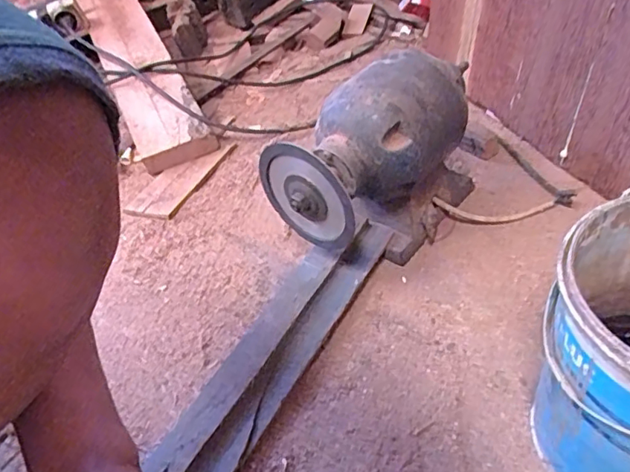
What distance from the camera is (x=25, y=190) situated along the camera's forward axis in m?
0.16

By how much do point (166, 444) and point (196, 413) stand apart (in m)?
0.04

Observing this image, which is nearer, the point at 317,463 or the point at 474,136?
the point at 317,463

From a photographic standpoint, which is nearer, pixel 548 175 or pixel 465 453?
pixel 465 453

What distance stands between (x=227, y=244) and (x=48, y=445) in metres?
0.42

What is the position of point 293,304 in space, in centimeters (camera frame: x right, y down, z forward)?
(-2.2, 7.1, 59.2)

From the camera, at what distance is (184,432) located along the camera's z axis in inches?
19.55

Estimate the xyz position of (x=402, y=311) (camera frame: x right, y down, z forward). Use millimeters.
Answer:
(92, 79, 592)

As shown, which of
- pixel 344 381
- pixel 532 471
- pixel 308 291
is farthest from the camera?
pixel 308 291

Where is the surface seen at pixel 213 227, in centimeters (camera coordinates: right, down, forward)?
(-13.3, -1.2, 75.1)

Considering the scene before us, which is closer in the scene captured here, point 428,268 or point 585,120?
point 428,268

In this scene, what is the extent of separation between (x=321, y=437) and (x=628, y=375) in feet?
0.89

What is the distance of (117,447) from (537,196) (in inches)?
22.98

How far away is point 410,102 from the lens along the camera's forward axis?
0.58 m

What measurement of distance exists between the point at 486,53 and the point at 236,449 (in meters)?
0.67

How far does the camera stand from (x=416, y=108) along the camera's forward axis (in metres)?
0.58

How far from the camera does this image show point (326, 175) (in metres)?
0.51

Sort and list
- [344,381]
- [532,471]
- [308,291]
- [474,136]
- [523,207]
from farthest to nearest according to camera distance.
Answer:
1. [474,136]
2. [523,207]
3. [308,291]
4. [344,381]
5. [532,471]

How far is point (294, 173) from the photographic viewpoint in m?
0.55

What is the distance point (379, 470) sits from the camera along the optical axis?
1.530 feet

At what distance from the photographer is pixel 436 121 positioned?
574mm

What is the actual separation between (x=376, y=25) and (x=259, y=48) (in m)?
0.26

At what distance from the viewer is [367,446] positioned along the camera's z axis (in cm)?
48.4
